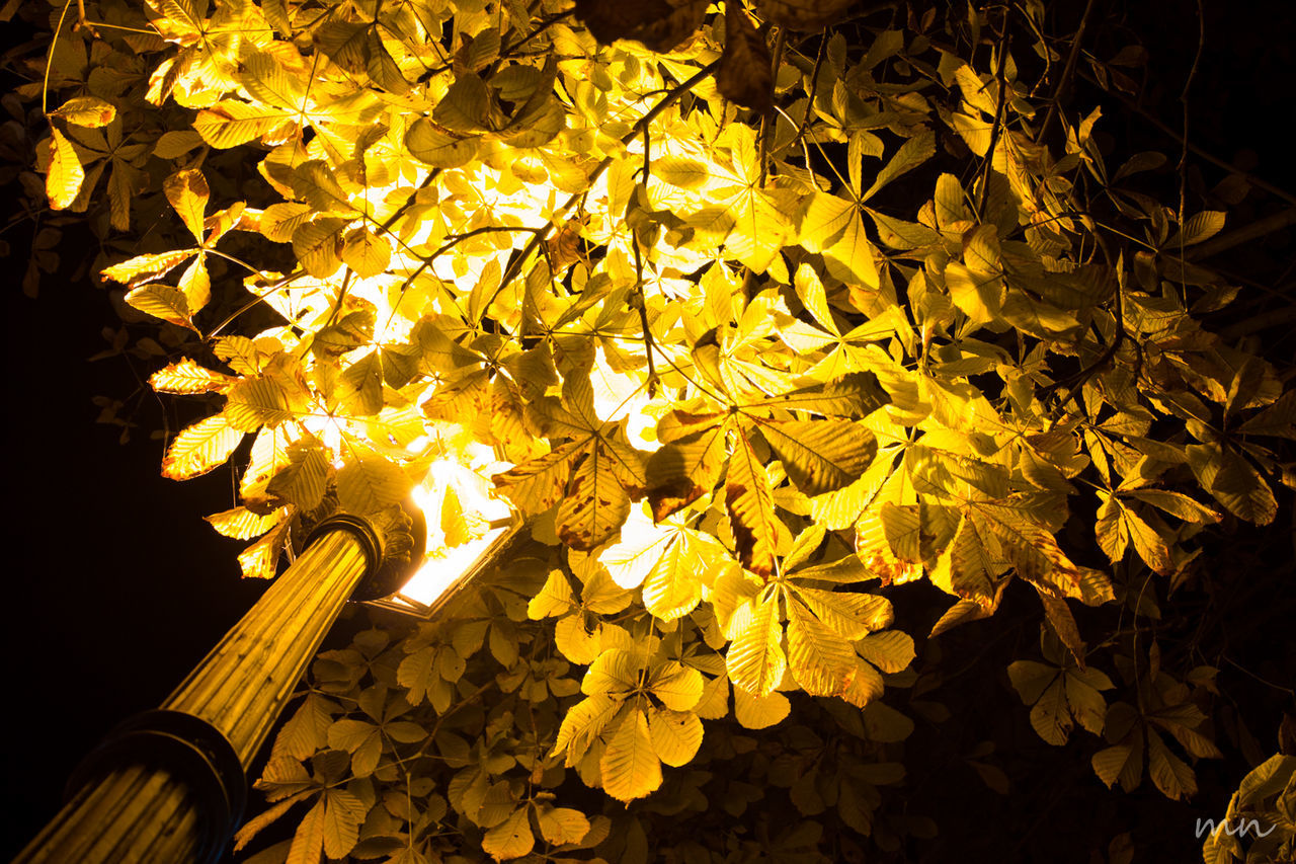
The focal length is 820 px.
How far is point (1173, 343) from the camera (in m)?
1.199
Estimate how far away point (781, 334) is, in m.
0.980
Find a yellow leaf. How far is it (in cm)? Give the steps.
Pixel: (753, 509)
Edges: (739, 435), (764, 575)
Apparent span = √((764 − 739)² + (575 − 435)²) = 142 px
Physical span ≈ 14.8 cm
Distance from the camera = focal length × physical span / apparent span = 820 × 14.8 / 142 = 85.5 cm
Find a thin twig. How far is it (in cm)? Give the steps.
Pixel: (593, 178)
Edges: (482, 308), (713, 61)
Apparent span = √((713 − 482)² + (308 − 61)²) = 338 px
Physical span ≈ 42.7 cm
Distance from the camera = focal length × physical span / apparent span = 820 × 42.7 / 338 = 103.6 cm
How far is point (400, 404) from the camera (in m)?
1.116
